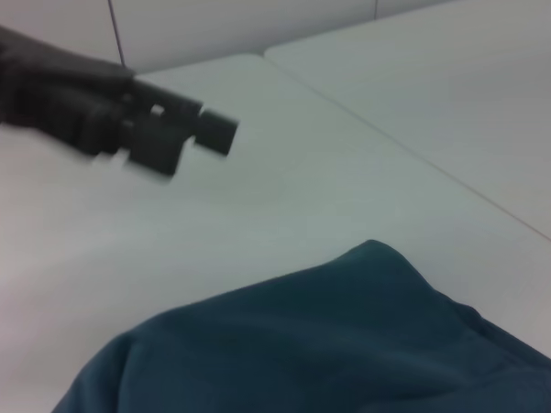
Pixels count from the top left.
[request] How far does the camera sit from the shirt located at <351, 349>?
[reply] I'd say 34.0 cm.
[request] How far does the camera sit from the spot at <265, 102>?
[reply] I'd say 63.0 cm.
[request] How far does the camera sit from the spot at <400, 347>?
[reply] I'd say 33.8 cm.
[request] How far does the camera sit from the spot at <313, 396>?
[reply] I'd say 31.5 cm.
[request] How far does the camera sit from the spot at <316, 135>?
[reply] I'd say 56.2 cm.
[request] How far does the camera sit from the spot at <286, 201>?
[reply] I'd say 47.1 cm.
